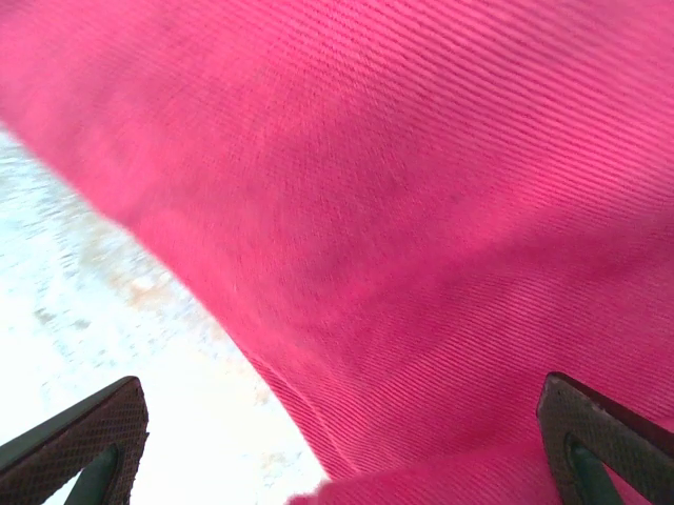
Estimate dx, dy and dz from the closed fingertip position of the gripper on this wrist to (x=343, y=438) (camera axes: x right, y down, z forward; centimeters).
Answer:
(0.1, 3.6, 6.0)

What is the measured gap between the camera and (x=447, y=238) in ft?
0.402

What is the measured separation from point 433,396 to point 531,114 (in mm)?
94

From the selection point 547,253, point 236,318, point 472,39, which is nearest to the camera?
point 472,39

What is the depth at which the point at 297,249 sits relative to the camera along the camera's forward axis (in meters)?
0.125

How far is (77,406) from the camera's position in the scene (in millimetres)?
77

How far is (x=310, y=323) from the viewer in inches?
5.38

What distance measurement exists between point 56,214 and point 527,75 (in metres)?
0.138

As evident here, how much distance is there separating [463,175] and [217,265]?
79 mm

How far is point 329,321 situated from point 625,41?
10.8 centimetres

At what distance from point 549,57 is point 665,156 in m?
0.042

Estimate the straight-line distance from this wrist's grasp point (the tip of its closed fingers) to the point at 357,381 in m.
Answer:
0.049

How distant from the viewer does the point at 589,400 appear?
7.6 centimetres

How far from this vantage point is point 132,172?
4.54 inches

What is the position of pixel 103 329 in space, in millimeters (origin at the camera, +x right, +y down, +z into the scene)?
(-87, 27, 153)

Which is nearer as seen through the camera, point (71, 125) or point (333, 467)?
point (71, 125)

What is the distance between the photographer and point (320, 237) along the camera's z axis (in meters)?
0.124

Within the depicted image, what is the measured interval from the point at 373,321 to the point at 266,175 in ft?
0.191

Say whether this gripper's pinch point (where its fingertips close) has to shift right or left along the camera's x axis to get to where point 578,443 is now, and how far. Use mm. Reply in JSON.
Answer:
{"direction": "right", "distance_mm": 46}

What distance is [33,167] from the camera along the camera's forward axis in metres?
0.116

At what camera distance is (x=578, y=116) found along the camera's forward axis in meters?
0.104

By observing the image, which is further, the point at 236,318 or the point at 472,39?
the point at 236,318

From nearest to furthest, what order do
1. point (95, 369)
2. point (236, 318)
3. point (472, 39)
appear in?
point (472, 39)
point (236, 318)
point (95, 369)

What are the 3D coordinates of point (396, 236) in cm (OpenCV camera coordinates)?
(1.8, -0.6, 12.4)

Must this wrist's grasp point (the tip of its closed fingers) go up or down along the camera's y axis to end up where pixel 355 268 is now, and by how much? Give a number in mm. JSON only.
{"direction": "up", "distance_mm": 29}

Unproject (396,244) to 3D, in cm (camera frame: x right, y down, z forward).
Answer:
(1.8, -0.4, 12.5)

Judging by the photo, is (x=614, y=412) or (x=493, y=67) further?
(x=493, y=67)
